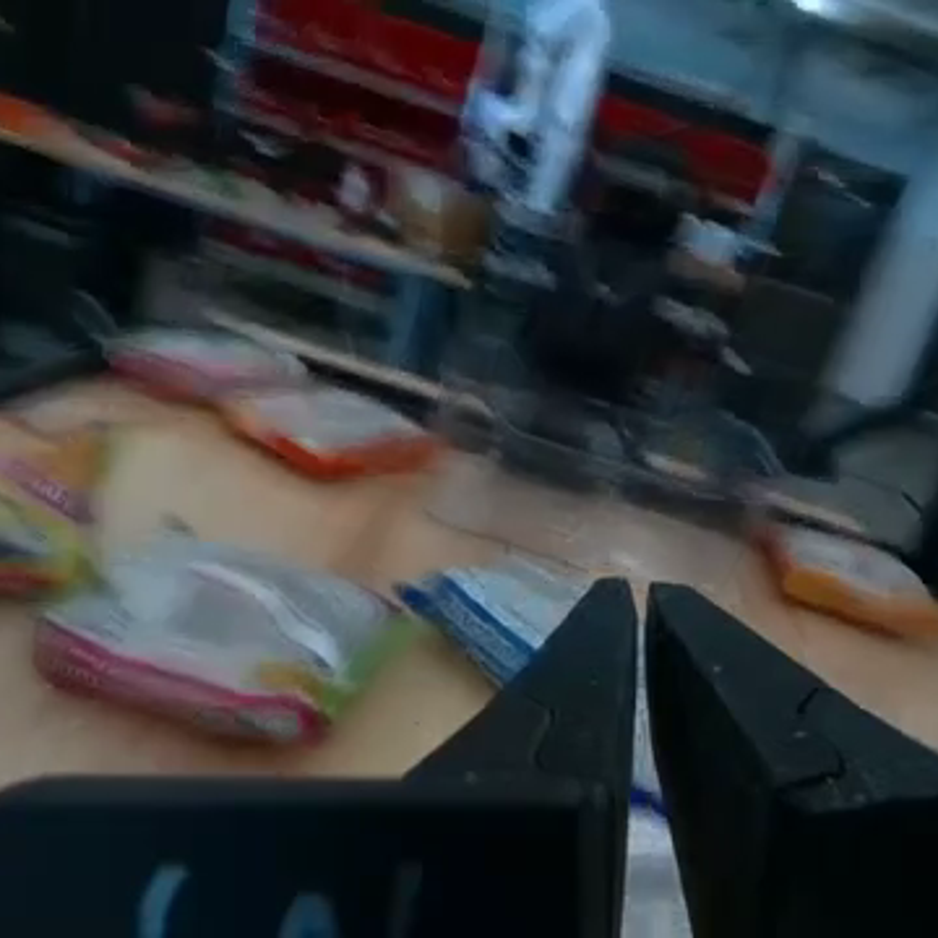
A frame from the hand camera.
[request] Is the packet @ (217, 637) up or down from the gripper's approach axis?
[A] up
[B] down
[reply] [B]
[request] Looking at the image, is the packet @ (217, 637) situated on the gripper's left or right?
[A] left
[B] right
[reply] [A]
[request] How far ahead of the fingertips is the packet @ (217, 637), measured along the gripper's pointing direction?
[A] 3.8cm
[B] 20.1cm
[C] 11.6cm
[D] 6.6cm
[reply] [B]
